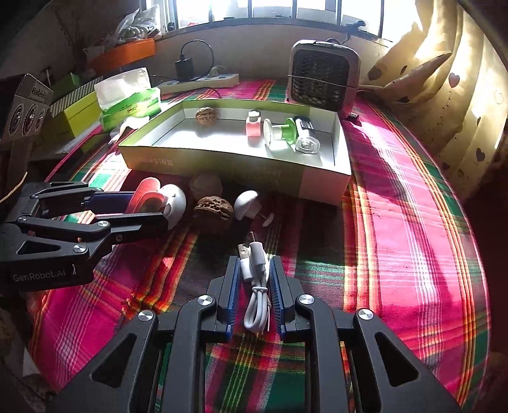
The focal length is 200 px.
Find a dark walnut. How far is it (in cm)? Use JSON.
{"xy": [214, 214], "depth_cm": 13.2}
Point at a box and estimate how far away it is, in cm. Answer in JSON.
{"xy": [286, 169], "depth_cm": 14.4}
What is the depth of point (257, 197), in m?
0.141
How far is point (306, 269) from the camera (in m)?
0.126
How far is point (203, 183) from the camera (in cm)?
15.8
